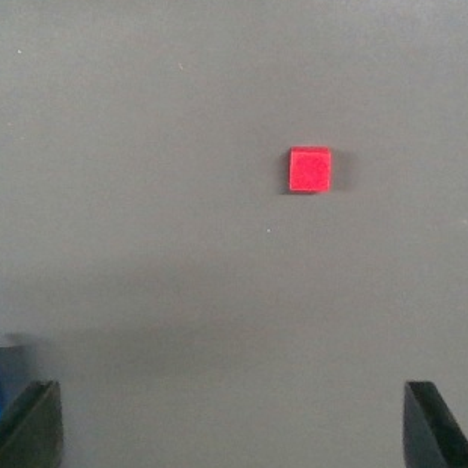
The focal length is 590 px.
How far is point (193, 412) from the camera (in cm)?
61.7
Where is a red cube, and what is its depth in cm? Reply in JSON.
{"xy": [310, 163], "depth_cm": 54.2}
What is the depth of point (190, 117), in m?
0.560
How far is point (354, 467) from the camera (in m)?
0.619
